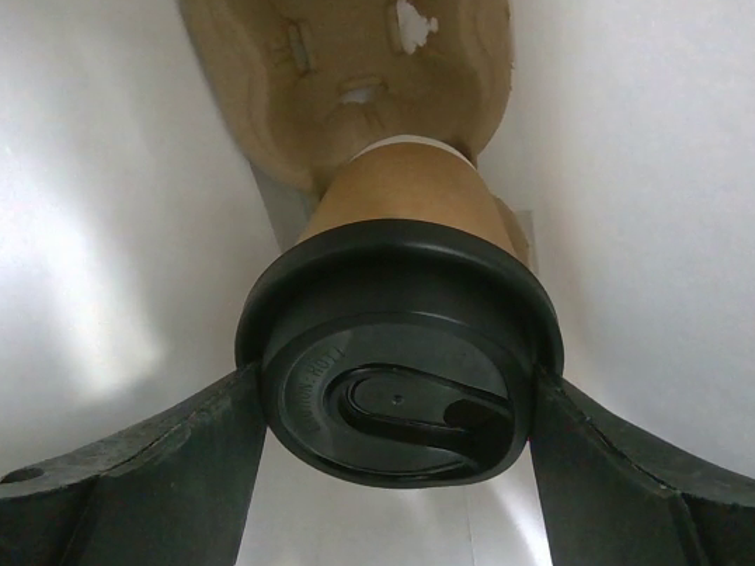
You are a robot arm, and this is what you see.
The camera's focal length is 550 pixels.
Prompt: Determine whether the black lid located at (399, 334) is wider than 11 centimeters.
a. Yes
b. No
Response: b

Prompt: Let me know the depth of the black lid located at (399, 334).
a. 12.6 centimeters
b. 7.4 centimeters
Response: a

